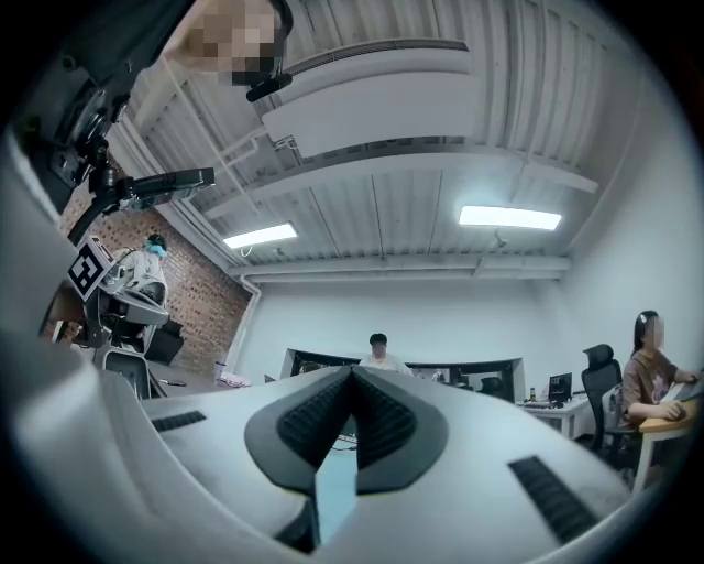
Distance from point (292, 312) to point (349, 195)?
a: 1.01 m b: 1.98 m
b
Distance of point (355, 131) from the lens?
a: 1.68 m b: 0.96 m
b
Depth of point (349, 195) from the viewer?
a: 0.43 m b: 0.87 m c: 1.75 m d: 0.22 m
c
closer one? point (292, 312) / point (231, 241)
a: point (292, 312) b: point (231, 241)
b
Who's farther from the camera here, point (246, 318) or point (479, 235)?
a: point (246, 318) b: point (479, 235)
a
